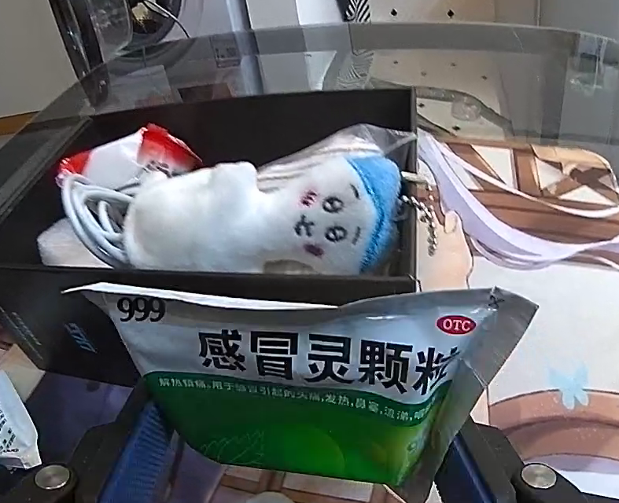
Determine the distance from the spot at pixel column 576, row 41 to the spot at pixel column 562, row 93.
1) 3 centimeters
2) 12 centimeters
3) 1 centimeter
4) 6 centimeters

2

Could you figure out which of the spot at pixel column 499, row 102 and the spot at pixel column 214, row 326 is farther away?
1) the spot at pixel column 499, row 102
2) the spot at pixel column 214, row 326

1

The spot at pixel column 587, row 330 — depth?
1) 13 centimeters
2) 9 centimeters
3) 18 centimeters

3

